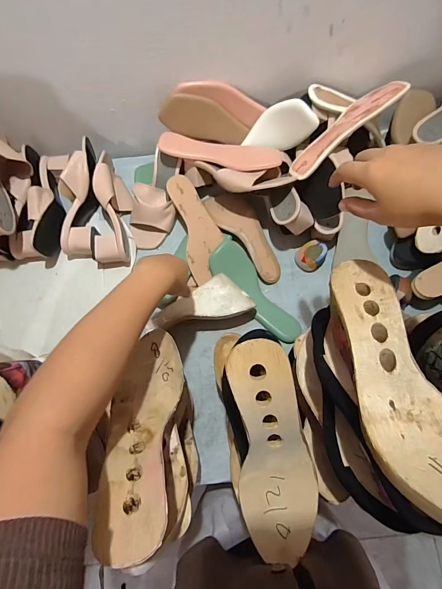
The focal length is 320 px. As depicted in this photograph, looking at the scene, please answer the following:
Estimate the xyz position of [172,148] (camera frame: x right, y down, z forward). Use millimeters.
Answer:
(-96, -288, 627)

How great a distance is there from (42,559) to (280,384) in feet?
0.683

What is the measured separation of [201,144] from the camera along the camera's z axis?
2.109 feet

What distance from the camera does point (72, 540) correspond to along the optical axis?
0.181 meters

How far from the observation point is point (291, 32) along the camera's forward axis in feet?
1.678

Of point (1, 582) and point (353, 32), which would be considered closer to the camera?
point (1, 582)

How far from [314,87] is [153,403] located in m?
0.597

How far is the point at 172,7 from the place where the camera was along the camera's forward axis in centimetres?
46.5

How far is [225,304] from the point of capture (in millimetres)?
566

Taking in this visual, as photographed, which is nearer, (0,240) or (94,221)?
(0,240)

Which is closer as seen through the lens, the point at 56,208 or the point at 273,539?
the point at 273,539

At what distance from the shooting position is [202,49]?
1.743ft

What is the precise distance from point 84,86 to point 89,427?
589 mm

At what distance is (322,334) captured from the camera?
0.398m

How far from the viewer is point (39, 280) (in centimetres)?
64.3

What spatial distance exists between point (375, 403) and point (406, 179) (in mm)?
198

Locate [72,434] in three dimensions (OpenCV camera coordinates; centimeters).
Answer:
(-10.4, 9.8, 22.3)

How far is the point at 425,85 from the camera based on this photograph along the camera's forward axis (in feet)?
2.082

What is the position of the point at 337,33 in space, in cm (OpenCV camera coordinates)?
(19.1, -42.7, 52.0)

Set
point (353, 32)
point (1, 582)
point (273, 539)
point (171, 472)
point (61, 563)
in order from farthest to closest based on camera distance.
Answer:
point (353, 32)
point (171, 472)
point (273, 539)
point (61, 563)
point (1, 582)

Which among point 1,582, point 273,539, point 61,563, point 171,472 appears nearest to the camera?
point 1,582

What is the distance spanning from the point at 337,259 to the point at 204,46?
0.445m

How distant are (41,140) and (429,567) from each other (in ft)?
5.594
